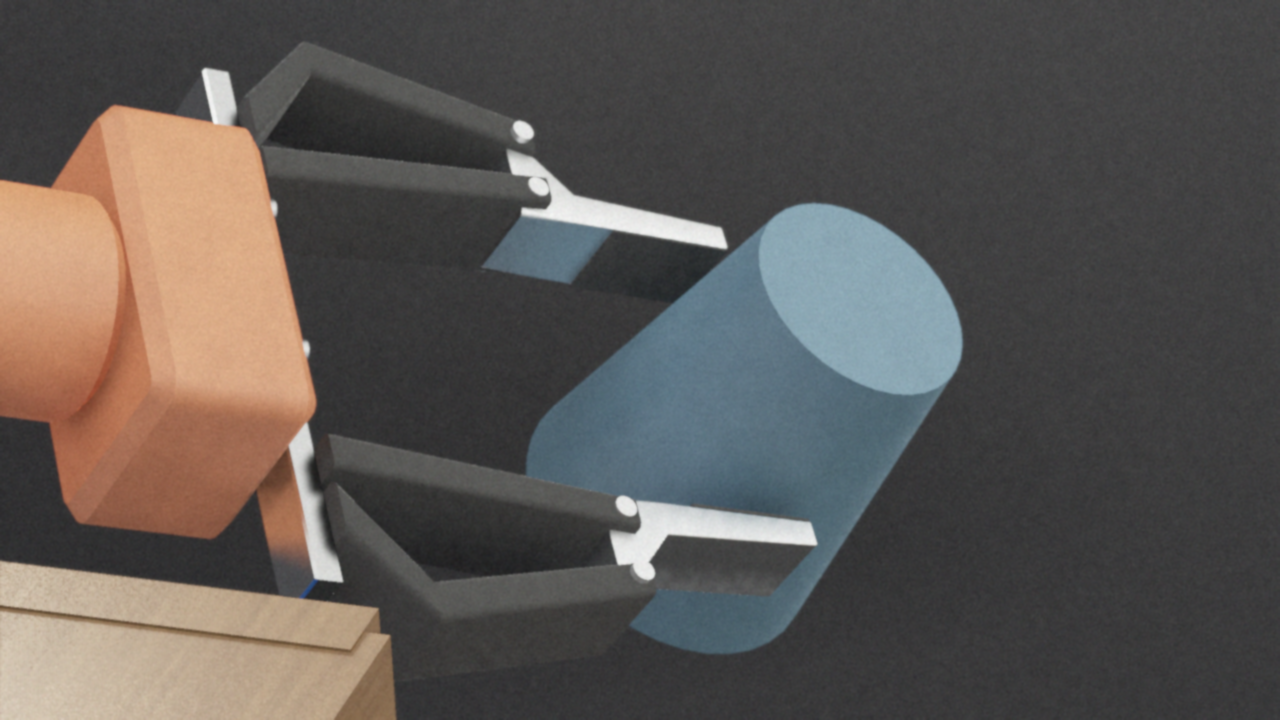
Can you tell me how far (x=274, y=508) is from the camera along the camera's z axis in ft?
2.603

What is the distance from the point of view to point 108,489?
784 millimetres

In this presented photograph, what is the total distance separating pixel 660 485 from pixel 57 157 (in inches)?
9.31

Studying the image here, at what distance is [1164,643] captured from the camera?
3.990 feet

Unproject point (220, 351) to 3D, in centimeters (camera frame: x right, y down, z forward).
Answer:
(-7.7, -0.2, 77.5)

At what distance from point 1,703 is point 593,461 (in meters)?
0.348

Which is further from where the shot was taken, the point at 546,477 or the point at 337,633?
the point at 546,477

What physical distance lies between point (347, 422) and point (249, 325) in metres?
0.308

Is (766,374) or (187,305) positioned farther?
(766,374)

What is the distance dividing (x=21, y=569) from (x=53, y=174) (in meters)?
0.480

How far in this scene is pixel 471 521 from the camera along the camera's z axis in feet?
2.655

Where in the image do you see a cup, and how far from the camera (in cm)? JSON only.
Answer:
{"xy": [764, 402], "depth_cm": 84.3}

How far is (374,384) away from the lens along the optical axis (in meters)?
1.088

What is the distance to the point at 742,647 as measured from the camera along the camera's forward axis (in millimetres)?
889

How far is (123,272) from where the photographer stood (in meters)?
0.781

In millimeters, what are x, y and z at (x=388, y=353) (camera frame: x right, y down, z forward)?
(-65, -2, 1086)

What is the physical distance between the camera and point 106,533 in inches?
42.47

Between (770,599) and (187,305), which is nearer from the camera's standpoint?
(187,305)
